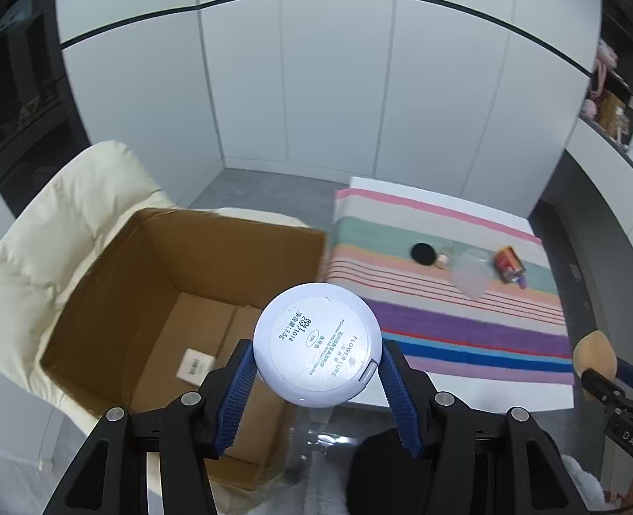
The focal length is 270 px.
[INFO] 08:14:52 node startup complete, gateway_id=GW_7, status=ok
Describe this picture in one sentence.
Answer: A robot gripper with blue finger pads holds a round white case in front of an open cardboard box on a cream padded chair, beside a table with a striped cloth and a few small items on it.
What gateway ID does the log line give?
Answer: GW_7
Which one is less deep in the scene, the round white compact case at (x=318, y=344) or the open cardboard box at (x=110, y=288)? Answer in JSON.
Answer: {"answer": "round white compact case"}
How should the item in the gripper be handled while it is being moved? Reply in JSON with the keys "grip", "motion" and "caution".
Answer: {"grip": "hold it by opposite sides of the rim with gentle, even pressure", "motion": "move slowly and lower it before letting go", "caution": "avoid squeezing hard, as the lid could pop open or the case could slip"}
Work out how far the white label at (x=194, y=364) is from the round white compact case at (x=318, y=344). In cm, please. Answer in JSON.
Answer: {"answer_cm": 33.8}
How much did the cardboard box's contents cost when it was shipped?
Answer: The photo can't show what the contents cost.
